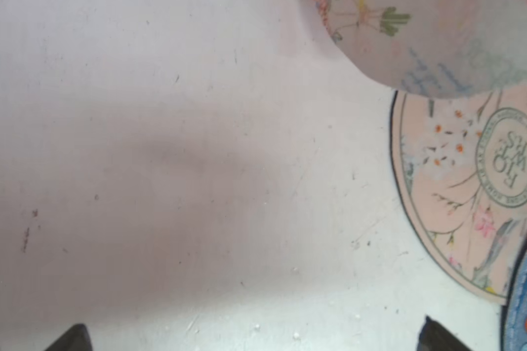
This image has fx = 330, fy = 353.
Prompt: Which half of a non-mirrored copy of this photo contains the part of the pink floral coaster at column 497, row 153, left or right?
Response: Right

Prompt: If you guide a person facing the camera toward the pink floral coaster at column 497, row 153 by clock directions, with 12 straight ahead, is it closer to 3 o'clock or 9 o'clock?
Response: 9 o'clock

